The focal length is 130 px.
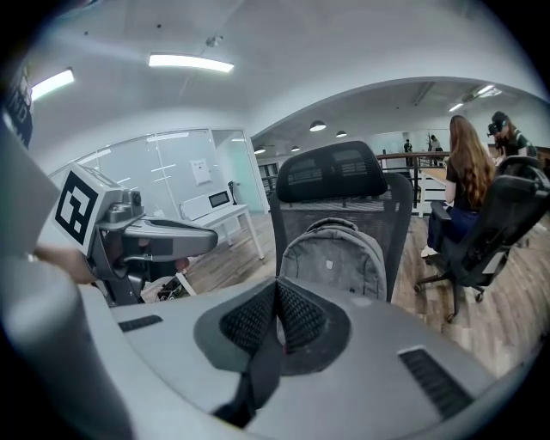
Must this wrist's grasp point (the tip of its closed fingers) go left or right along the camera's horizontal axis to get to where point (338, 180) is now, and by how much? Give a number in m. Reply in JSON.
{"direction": "right", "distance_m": 0.196}

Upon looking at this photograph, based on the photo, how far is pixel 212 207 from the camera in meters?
1.625

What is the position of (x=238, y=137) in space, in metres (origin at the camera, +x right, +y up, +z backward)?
(-0.966, 2.027, -2.950)

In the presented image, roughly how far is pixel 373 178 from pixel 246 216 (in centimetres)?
134.4

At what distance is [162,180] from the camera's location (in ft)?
5.873

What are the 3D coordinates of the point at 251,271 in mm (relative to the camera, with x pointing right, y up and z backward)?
(-309, -670, -1526)

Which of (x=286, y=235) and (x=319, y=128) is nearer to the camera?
(x=286, y=235)

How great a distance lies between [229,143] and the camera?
292.9 cm

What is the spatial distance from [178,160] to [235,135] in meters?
1.557

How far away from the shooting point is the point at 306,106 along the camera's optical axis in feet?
6.356

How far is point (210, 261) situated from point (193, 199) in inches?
40.73

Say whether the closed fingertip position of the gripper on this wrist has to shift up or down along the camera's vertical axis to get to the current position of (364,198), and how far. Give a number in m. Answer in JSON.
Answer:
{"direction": "up", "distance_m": 0.109}

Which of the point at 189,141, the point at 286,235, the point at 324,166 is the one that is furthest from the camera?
the point at 189,141

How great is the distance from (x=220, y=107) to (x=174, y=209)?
8.230 ft

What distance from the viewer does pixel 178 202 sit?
2.013 metres

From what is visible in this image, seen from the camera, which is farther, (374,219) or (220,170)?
(220,170)

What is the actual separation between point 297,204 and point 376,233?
29.3 centimetres

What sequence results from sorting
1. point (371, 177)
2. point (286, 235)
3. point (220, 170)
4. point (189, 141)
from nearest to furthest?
point (371, 177) < point (286, 235) < point (189, 141) < point (220, 170)

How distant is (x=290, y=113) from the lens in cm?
218.2

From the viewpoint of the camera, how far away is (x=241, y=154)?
3117 millimetres

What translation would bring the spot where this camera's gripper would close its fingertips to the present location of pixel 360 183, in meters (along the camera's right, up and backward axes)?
(0.246, 0.149, -0.219)

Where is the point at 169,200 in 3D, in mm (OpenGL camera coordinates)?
(-1876, 291, -1903)

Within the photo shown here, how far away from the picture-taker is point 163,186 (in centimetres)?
181.1

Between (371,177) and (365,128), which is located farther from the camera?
(365,128)

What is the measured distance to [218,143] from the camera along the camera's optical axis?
2.748 m

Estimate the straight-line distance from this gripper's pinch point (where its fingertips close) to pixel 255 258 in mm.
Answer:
1773

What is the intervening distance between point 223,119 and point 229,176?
1398 mm
